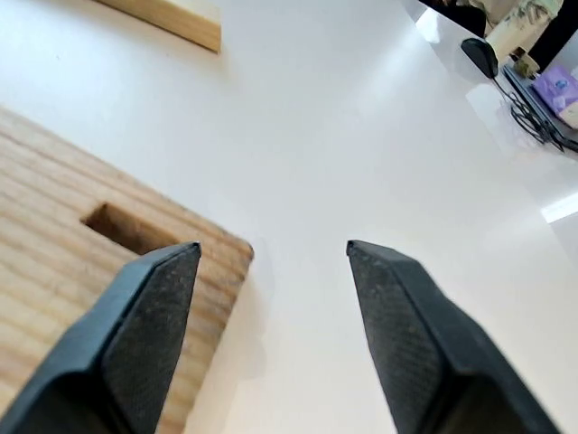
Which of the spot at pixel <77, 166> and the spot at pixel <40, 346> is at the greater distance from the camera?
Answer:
The spot at pixel <77, 166> is more distant.
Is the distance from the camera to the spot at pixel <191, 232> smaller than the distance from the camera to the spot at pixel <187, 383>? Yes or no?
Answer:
No
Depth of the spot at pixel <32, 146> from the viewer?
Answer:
Roughly 4.3 in.
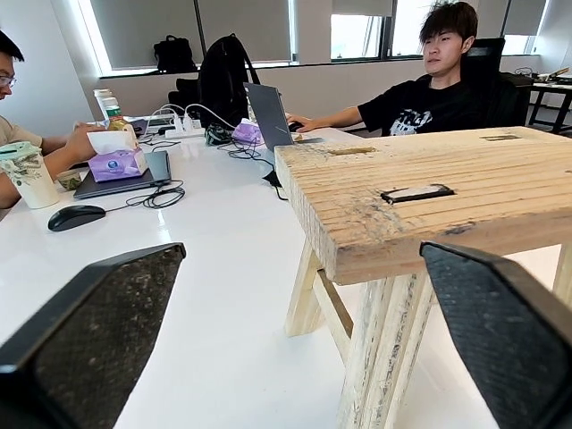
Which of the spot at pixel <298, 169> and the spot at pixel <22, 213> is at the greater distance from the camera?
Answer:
The spot at pixel <22, 213> is more distant.
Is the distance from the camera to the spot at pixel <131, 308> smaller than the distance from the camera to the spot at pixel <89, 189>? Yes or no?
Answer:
Yes
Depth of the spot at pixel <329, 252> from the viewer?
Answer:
Roughly 5.1 in.
